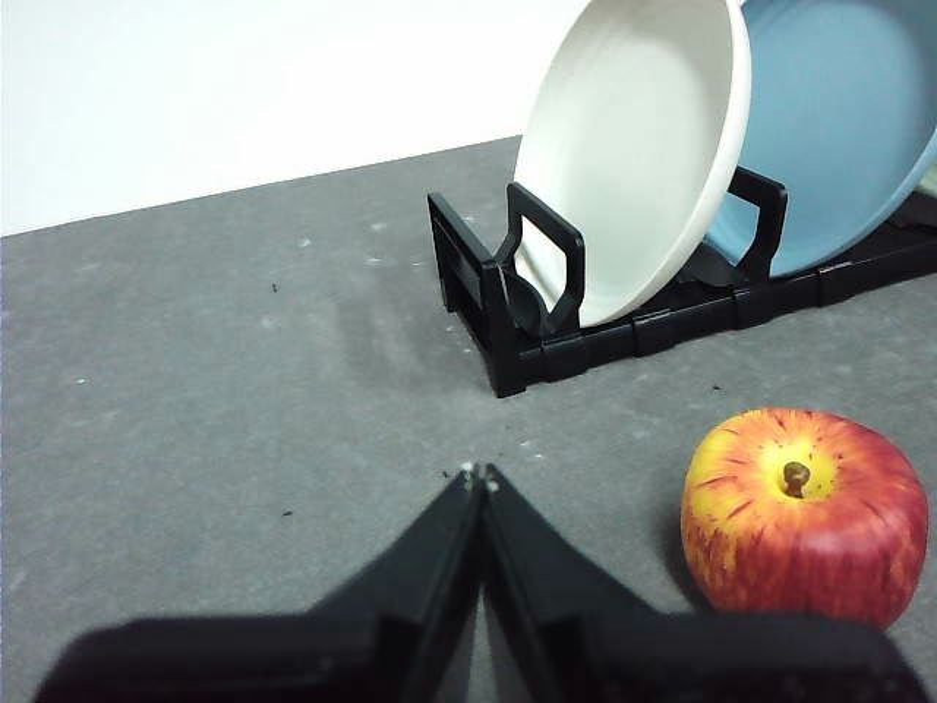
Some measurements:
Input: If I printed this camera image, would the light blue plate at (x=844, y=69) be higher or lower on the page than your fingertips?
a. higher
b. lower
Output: a
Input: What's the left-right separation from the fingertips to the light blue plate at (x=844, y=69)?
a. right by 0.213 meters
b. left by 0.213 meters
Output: a
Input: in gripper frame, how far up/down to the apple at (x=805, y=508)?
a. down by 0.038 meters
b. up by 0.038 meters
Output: a
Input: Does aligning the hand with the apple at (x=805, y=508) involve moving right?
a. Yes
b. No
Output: a
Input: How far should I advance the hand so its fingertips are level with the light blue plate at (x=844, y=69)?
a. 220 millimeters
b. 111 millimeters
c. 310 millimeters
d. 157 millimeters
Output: c
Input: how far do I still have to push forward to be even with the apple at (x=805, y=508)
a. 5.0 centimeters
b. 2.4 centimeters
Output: a
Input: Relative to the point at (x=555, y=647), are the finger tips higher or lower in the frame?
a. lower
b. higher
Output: b
